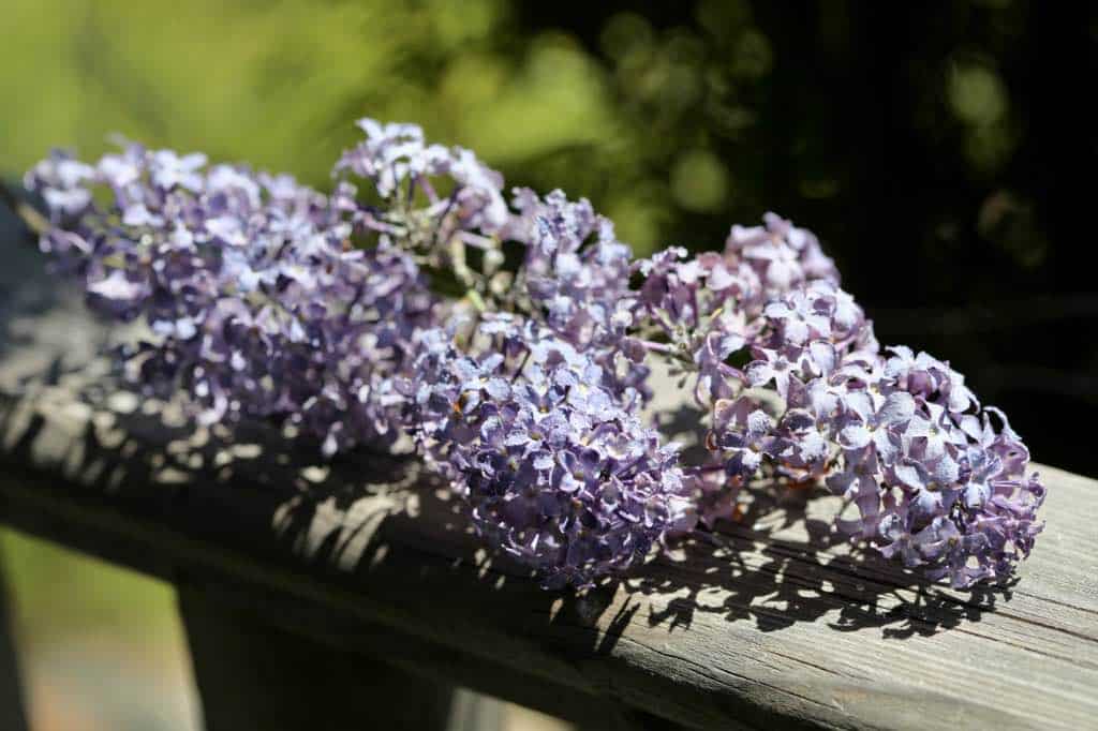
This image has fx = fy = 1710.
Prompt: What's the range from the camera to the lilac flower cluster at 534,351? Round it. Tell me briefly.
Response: 36 centimetres.

